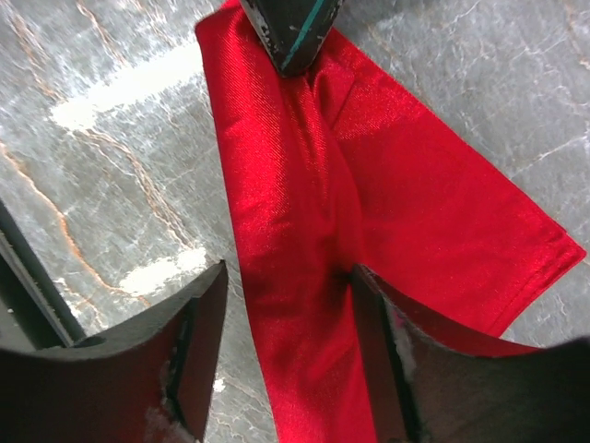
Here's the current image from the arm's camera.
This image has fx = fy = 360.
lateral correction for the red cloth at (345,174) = 0.024 m right
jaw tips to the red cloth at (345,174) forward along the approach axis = 0.033 m
